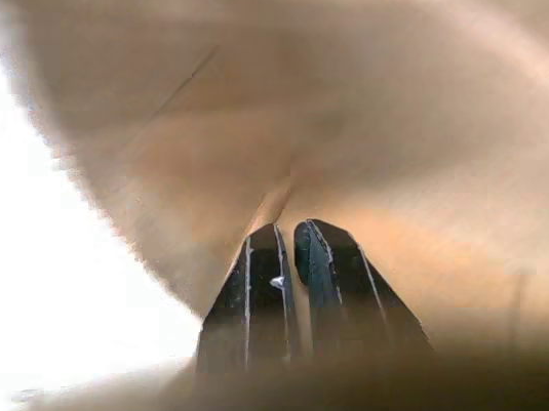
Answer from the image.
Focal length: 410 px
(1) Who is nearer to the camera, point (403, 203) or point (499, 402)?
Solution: Point (403, 203) and point (499, 402) differ in depth, and the closer of them is point (499, 402).
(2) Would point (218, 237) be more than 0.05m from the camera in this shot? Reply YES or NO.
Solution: YES
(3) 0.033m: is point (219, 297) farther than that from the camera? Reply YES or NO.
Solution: YES
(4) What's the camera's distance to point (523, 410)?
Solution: The distance from the camera to point (523, 410) comes out to 0.061m.
